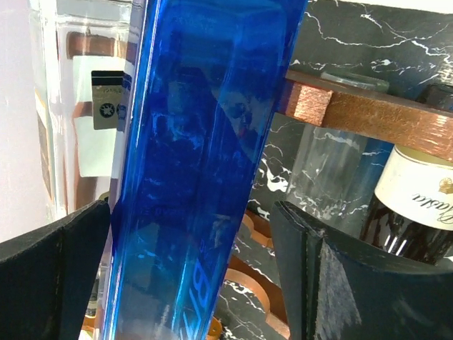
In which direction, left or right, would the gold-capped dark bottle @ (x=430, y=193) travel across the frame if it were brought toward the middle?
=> left
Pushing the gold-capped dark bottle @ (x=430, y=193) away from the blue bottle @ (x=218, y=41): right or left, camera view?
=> right
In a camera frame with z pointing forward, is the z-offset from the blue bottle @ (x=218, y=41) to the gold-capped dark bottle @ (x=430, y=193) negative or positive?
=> positive
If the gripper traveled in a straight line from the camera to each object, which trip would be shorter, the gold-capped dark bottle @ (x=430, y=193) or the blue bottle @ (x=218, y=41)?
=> the blue bottle
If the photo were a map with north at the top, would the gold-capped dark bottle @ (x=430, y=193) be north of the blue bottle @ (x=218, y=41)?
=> no
